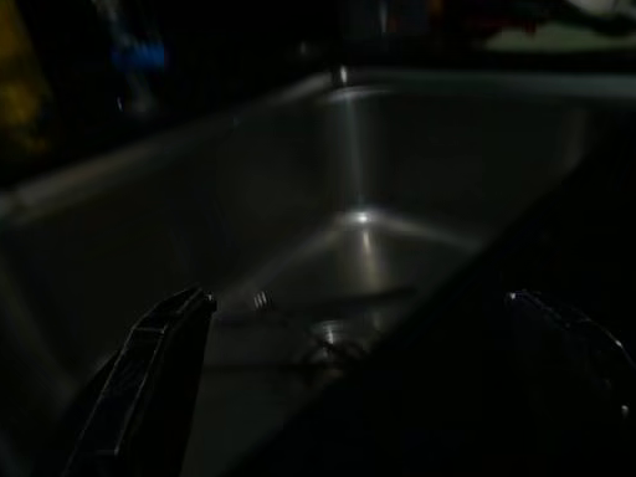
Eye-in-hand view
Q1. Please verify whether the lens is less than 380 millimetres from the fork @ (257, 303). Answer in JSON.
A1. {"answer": false}

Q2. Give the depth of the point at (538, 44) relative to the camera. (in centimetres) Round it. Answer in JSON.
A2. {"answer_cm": 54}

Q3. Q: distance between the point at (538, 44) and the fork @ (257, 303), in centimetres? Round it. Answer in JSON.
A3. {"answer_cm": 42}

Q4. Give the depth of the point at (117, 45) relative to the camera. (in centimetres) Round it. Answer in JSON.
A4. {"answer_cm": 51}

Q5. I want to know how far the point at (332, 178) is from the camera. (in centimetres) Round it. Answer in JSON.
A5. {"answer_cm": 65}

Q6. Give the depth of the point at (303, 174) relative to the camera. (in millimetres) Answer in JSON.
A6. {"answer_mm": 630}

